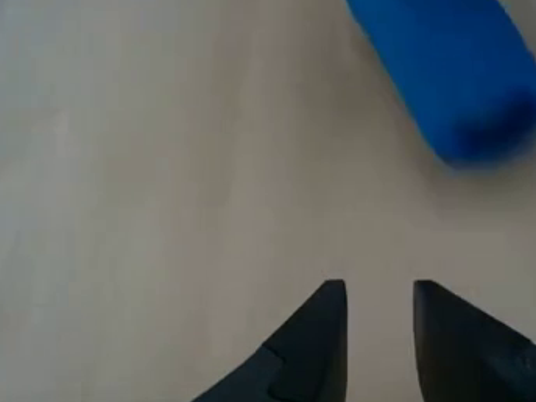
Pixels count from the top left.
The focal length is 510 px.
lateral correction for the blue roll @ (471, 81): right
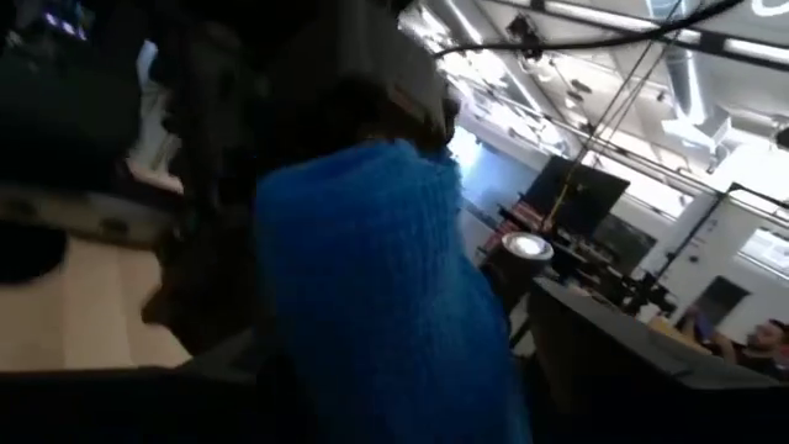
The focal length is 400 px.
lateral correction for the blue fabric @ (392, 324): left
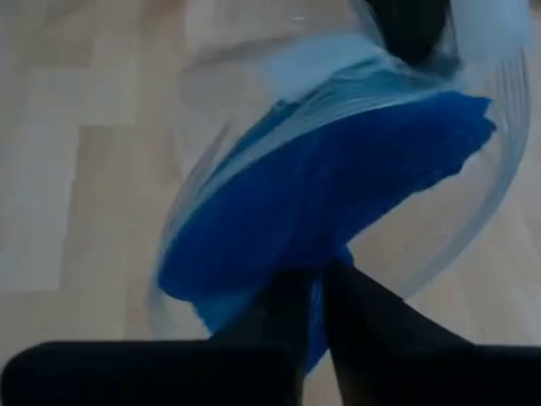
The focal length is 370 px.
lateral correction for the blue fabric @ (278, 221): left
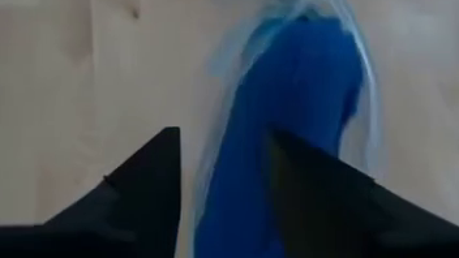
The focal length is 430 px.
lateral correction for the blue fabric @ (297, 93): right
